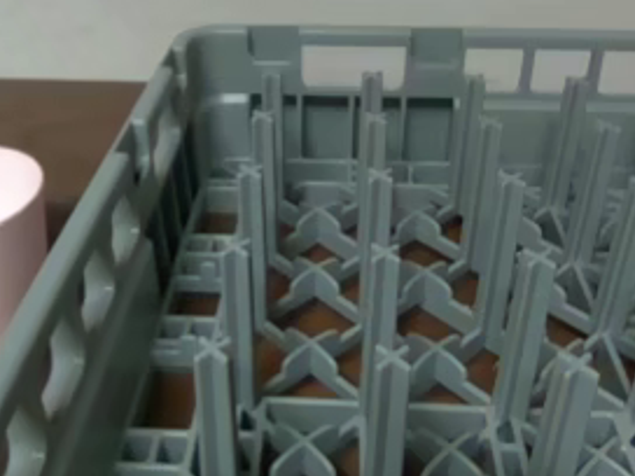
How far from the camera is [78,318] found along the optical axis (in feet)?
0.83

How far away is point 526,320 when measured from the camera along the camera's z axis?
0.28m

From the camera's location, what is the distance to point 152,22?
0.59 metres

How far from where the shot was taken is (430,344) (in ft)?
1.08

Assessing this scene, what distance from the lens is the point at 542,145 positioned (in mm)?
453

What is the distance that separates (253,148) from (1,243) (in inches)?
7.26

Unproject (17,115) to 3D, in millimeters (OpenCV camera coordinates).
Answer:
(-227, -93, 560)

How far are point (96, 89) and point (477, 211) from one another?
1.127 ft

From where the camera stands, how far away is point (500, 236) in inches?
12.99

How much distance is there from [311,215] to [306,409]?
131mm

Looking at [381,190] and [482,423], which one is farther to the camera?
[381,190]

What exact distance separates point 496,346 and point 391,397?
0.12 m

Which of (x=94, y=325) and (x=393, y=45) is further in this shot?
(x=393, y=45)

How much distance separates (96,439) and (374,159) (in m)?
0.21

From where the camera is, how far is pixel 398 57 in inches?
20.30

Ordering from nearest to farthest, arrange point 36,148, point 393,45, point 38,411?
point 38,411 < point 393,45 < point 36,148

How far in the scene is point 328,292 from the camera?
1.212 ft

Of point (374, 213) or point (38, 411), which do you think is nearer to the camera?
point (38, 411)

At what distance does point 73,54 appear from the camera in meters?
0.61

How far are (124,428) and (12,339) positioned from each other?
3.55 inches

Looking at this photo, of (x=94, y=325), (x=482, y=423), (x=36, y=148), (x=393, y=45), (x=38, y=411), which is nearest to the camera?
(x=38, y=411)

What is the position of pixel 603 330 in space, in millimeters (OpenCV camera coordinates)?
(128, 41, 347)

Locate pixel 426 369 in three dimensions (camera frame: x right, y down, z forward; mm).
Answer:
(45, 54, 319)
